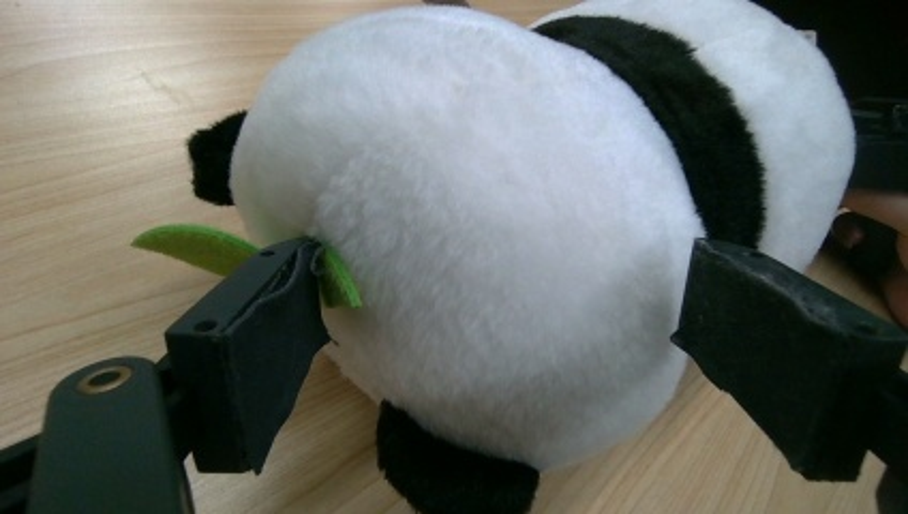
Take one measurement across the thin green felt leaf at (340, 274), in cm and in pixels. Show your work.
True span ≈ 1.0 cm
Edge pixels: (340, 255), (340, 305)
Span in the image = 305 − 255 = 50 px
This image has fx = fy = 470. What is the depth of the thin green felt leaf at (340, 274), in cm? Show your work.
Distance from the camera = focal length × true span / span in the image = 470 × 1.0 / 50 = 9.4 cm
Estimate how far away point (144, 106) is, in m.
0.210
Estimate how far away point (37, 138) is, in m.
0.182
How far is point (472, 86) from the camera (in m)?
0.111
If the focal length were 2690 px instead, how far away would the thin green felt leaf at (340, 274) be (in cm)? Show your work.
Distance from the camera = focal length × true span / span in the image = 2690 × 1.0 / 50 = 53.8 cm
